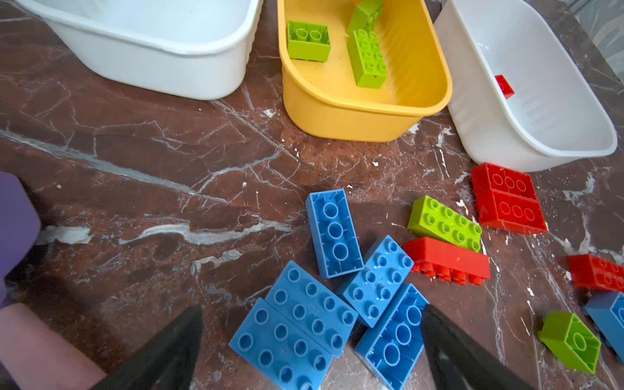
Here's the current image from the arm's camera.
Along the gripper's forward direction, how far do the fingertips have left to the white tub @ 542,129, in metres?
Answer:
0.246 m more.
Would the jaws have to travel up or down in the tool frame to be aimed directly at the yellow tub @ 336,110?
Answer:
Go up.
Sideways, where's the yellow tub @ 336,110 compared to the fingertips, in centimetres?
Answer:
Roughly 2.4 cm to the right.
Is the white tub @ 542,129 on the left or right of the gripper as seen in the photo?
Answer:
Pretty sure it's right.
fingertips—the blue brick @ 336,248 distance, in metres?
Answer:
0.088 m, roughly.
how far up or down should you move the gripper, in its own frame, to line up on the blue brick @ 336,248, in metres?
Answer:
It's 0.030 m down.
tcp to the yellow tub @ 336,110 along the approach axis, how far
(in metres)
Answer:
I'd say 0.128 m.
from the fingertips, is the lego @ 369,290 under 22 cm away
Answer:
yes
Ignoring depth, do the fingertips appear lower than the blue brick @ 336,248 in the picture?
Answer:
Yes.
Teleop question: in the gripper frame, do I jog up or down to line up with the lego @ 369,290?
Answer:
It's down.
